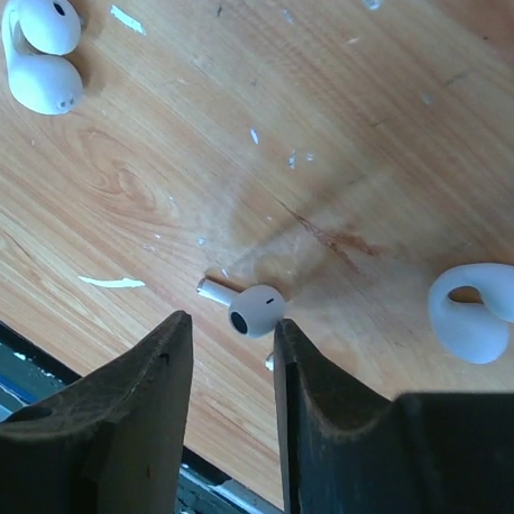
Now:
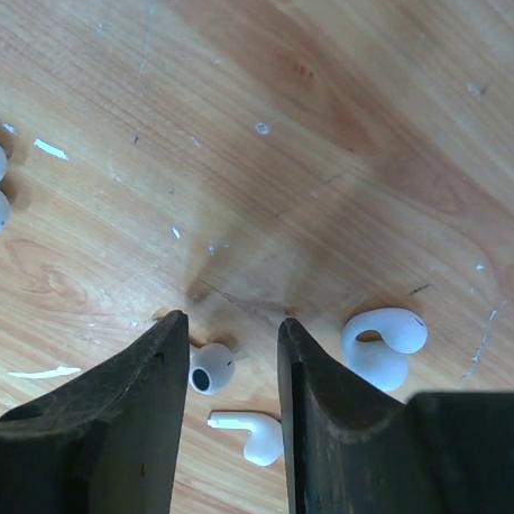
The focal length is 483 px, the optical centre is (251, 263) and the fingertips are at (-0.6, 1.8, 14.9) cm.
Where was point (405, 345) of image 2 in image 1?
[511, 312]
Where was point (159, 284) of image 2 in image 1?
[231, 197]
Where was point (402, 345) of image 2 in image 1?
[507, 311]
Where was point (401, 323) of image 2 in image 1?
[510, 284]
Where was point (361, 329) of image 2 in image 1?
[457, 284]
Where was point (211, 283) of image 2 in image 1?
[287, 203]
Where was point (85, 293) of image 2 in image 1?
[154, 199]
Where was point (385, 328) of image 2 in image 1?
[488, 287]
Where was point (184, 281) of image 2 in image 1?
[257, 196]
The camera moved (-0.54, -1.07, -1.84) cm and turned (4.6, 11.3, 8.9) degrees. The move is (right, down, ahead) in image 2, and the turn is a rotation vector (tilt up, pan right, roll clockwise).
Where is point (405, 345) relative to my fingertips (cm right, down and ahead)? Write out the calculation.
Same point in image 1: (511, 312)
Lens distortion: small
Without the rotation = (511, 312) rotated by (-4.6, -11.3, -8.9) degrees = (407, 315)
Parallax in y = 315 − 345 = -30 px
Pixels from centre = 315 − 263 = 52 px
Depth = (focal length × move down − pixels from centre × move ahead) / parallax = (483 × (-1.07) − 52 × (-1.84)) / (-30) = (-516.81 − (-95.68)) / (-30) = -421.13 / (-30) = 14.0 cm
Right of the camera = (x − centre x) × depth / focal length = (405 − 251) × 14.0 / 483 = 4.5 cm
Down from the camera = (y − centre y) × depth / focal length = (345 − 263) × 14.0 / 483 = 2.4 cm
From the fingertips = (right, down, depth) − fingertips = (4.5, 2.4, 14.0) − (-0.6, 1.8, 14.9) = (5.1, 0.6, -0.9) cm
Is that point where the fingertips would close? no
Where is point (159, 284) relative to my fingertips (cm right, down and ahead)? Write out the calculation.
Same point in image 1: (231, 197)
Lens distortion: small
Without the rotation = (231, 197) rotated by (-4.6, -11.3, -8.9) degrees = (127, 246)
Parallax in y = 246 − 284 = -38 px
Pixels from centre = 246 − 263 = -17 px
Depth = (focal length × move down − pixels from centre × move ahead) / parallax = (483 × (-1.07) − (-17) × (-1.84)) / (-38) = (-516.81 − 31.28) / (-38) = -548.09 / (-38) = 14.4 cm
Right of the camera = (x − centre x) × depth / focal length = (159 − 251) × 14.4 / 483 = -2.7 cm
Down from the camera = (y − centre y) × depth / focal length = (284 − 263) × 14.4 / 483 = 0.6 cm
From the fingertips = (right, down, depth) − fingertips = (-2.7, 0.6, 14.4) − (-0.6, 1.8, 14.9) = (-2.1, -1.2, -0.5) cm
Is that point where the fingertips would close? maybe
